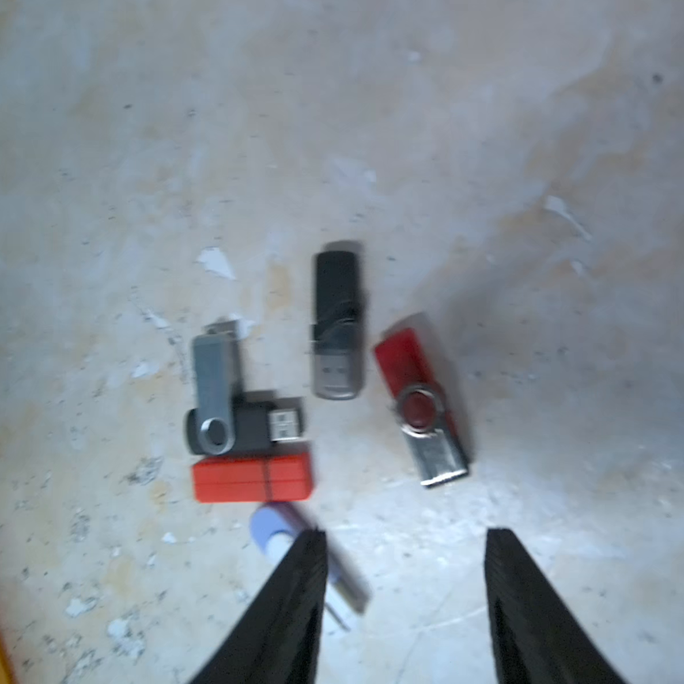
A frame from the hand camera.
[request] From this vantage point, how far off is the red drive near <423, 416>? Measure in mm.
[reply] 142 millimetres
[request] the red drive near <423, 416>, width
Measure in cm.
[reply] 1.9 centimetres
